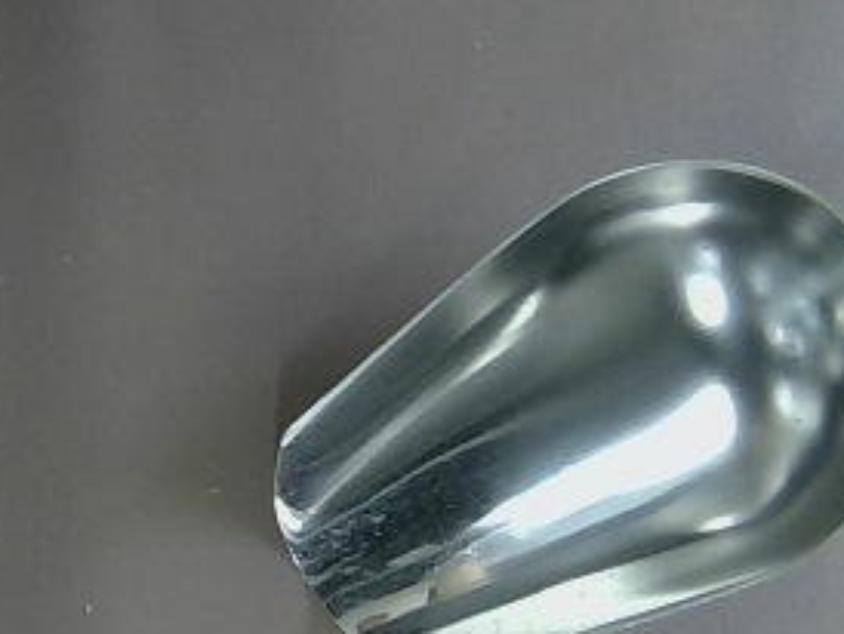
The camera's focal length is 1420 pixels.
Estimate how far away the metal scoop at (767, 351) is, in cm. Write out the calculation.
Physical span ≈ 8.8 cm
Endpoints: (705, 165), (828, 532)
Apparent span = √((828 - 705)² + (532 - 165)²) = 387 px
Depth = focal length · physical span / apparent span = 1420 · 8.8 / 387 = 32.3 cm
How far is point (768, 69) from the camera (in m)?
0.360
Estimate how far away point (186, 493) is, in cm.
36.2
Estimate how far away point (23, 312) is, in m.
0.362
